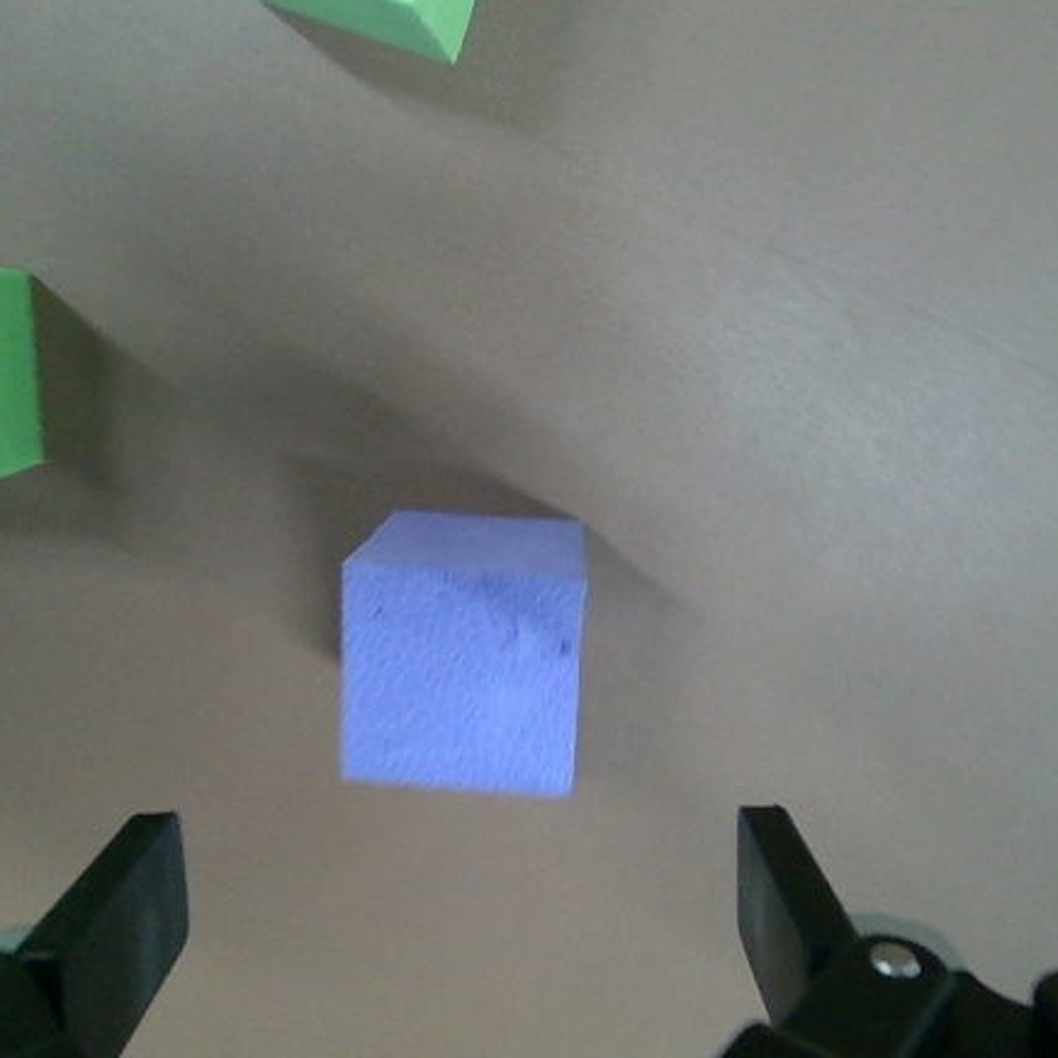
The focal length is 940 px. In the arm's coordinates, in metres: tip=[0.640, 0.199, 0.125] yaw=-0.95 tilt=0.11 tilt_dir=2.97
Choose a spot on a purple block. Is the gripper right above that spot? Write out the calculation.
Purple block: pixel (463, 650)
Where the gripper would land: (499, 675)
Gap right in the picture ≈ -0.008 m
Gap up in the picture ≈ 0.006 m
Picture right, in the arm's axes = (cos(yaw), sin(yaw)) = (cos(-0.95), sin(-0.95)) = (0.582, -0.813)
Picture up, in the arm's axes = (-sin(yaw), cos(yaw)) = (0.813, 0.582)
Move = gap right × picture right + gap up × picture up = -0.008 × (0.582, -0.813) + 0.006 × (0.813, 0.582) = (0.000, 0.010) m
Target = tip + move = (0.640, 0.199) + (0.000, 0.010) = (0.640, 0.209) m
Distance to move = √(0.000² + 0.010²) = 0.010 m
Lined up (within 0.02 m)? 0.010 < 0.02, so yes
